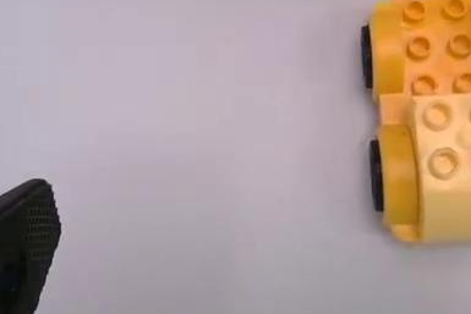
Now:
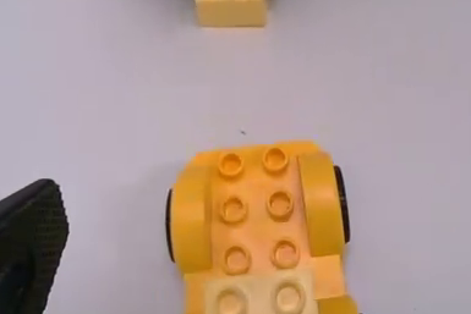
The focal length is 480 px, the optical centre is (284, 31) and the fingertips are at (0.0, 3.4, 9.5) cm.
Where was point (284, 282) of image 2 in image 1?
out of view
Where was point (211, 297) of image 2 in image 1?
[420, 108]
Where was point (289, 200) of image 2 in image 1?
[470, 42]
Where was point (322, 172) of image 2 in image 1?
out of view
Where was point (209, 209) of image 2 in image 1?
[401, 45]
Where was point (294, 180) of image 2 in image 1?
out of view
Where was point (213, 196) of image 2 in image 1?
[402, 35]
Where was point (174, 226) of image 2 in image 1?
[374, 56]
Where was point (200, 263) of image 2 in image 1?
[394, 86]
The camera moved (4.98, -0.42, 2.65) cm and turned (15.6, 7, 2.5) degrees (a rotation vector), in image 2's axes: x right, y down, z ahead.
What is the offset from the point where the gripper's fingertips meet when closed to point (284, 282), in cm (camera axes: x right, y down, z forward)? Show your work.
In image 1: out of view, so can't triangulate
Depth by eye ~ 13.3 cm
Right of the camera = (x - centre x) * depth / focal length = (284 - 284) * 13.3 / 480 = 0.0 cm
Down from the camera = (y - centre y) * depth / focal length = (282 - 31) * 13.3 / 480 = 7.0 cm
Offset = (right, down, depth) - fingertips = (0.0, 7.0, 13.3) - (0.0, 3.4, 9.5) = (0.0, 3.6, 3.8) cm
Between the fingers? no
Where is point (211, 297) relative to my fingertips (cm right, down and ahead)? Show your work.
In image 1: (420, 108)
Lens distortion: small
Corrected for the turn = (420, 108) rotated by (-15.6, -7, -2.5) degrees = (373, 242)
Shift in x = 373 - 211 = 162 px
Pixels from centre = 373 - 284 = 89 px
Depth = (focal length * move right - pixels from centre * move ahead) / shift = (480 * 4.98 - 89 * 2.65) / 162 = (2390.4 - 235.85) / 162 = 2154.55 / 162 = 13.3 cm
Right of the camera ~ -2.1 cm
Down from the camera ~ 7.5 cm
Offset = (right, down, depth) - fingertips = (-2.1, 7.5, 13.3) - (0.0, 3.4, 9.5) = (-2.1, 4.1, 3.8) cm
Between the fingers? no
